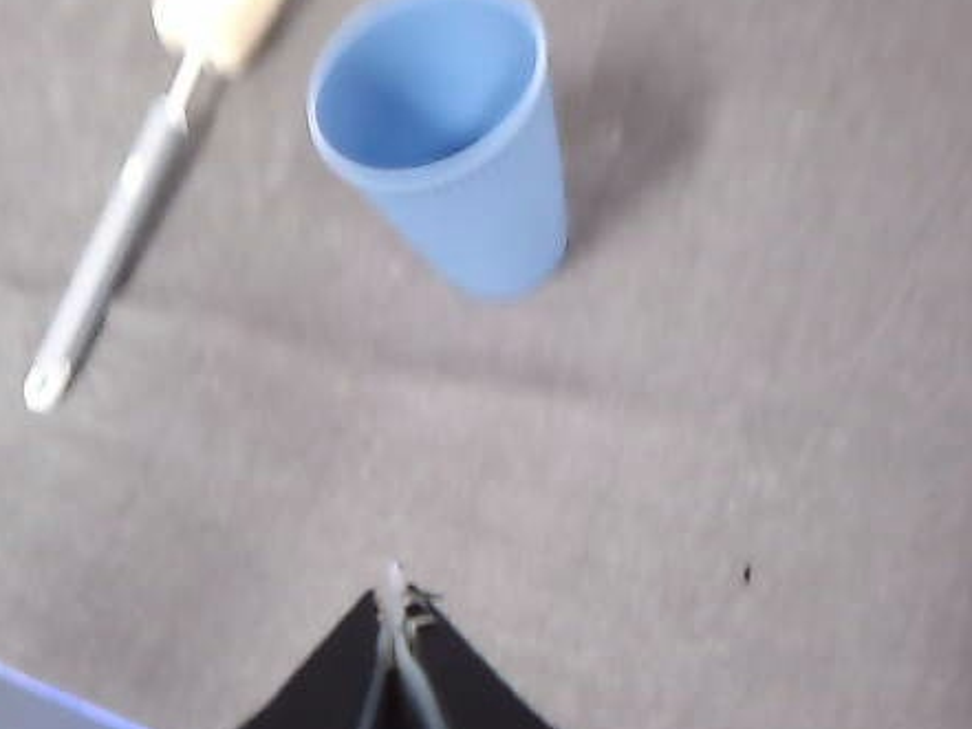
(1) so is the grey handle near (139, 186) left of the tool tip or what
Solution: yes
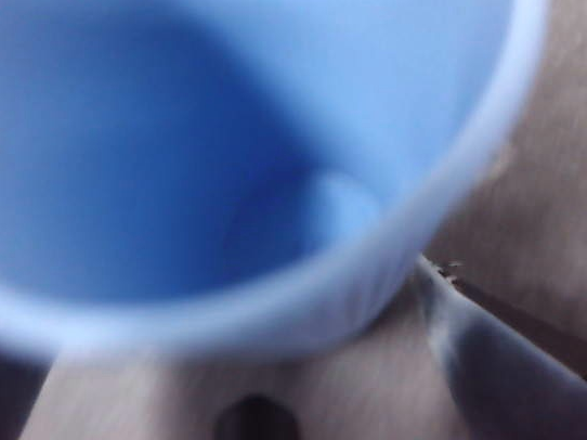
(2) so is the cup near (186, 139) left of the tool tip or what
Solution: yes
